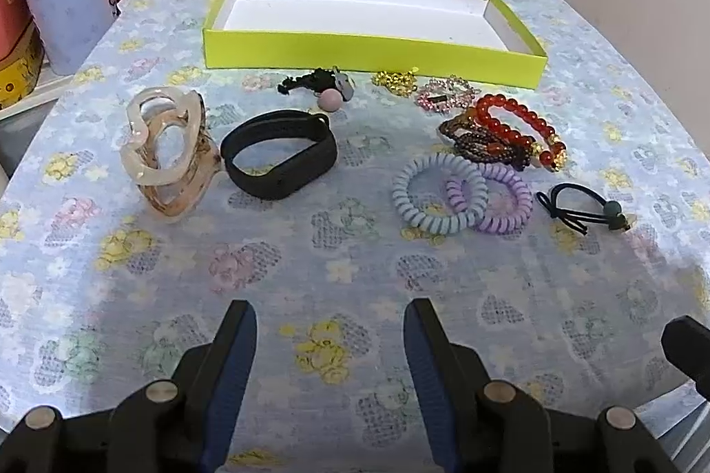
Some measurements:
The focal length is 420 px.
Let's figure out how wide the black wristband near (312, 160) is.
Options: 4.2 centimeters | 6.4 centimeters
6.4 centimeters
